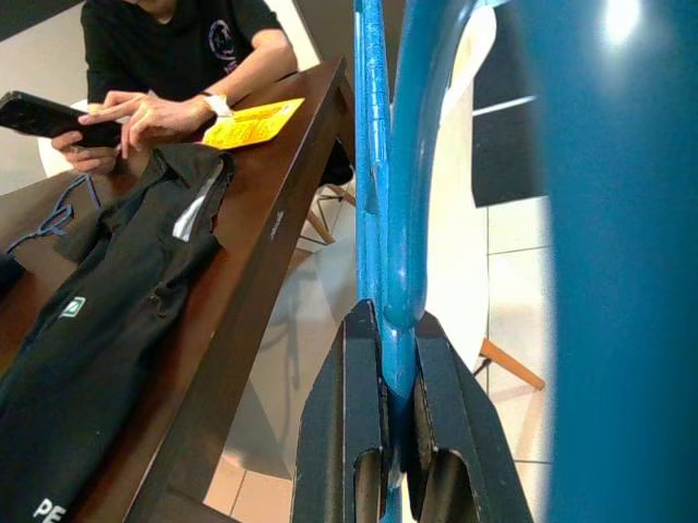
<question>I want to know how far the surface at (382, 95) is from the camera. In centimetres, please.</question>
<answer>Roughly 12.7 cm from the viewpoint.</answer>
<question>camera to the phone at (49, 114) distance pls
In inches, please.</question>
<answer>Approximately 25.7 in.</answer>
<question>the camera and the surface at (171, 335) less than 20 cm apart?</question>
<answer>no</answer>
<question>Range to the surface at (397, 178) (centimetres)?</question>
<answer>Roughly 6.5 cm.</answer>
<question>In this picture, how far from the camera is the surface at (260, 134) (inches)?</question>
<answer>It's roughly 23.5 in from the lens.</answer>
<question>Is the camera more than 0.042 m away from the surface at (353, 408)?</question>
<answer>yes</answer>
